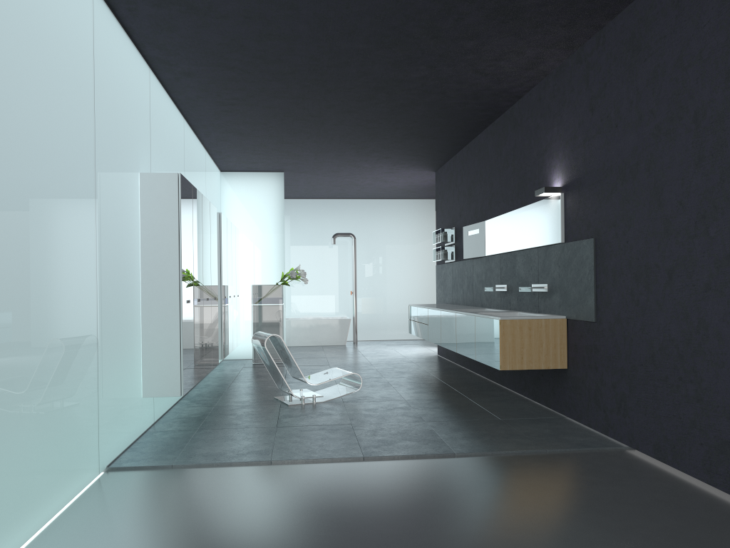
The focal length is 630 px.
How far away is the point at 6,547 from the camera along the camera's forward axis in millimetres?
3339

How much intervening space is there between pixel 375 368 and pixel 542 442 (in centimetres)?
552

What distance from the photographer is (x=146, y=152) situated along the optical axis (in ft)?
21.4

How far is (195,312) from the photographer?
23.2ft

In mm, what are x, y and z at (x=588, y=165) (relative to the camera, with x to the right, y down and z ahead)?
(2184, -1190, 6178)

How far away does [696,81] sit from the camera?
14.7 feet

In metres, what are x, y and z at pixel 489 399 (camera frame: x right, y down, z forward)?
(1.56, 1.39, 7.90)

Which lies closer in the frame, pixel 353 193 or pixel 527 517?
pixel 527 517

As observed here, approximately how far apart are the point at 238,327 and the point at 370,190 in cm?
533

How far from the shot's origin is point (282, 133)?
9685mm

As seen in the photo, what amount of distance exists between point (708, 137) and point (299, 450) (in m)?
4.00

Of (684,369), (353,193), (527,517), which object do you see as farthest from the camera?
(353,193)

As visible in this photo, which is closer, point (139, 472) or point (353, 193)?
point (139, 472)

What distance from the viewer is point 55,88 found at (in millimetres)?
4097

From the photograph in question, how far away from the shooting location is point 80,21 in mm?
4600

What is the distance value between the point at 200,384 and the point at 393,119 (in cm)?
478

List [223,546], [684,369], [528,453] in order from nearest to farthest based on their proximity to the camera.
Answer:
[223,546], [684,369], [528,453]

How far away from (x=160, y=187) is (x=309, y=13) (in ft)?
7.27

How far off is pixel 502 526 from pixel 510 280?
5066mm

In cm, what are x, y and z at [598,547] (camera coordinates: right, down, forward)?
(127, 141, 344)

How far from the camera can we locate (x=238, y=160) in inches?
458

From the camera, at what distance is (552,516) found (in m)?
3.92
